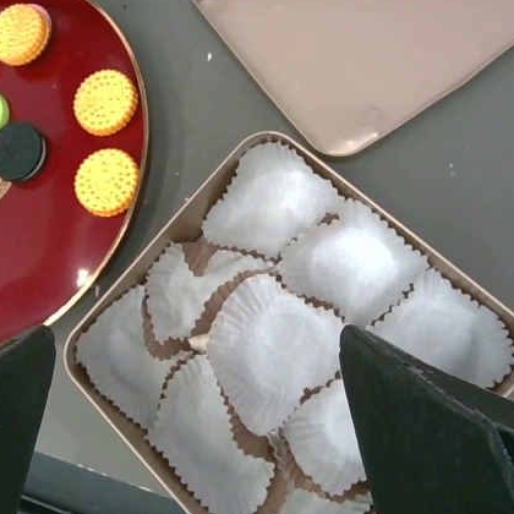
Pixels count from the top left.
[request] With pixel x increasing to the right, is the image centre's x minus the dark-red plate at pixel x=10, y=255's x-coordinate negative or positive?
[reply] positive
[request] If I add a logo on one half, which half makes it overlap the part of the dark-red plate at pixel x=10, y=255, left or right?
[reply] left
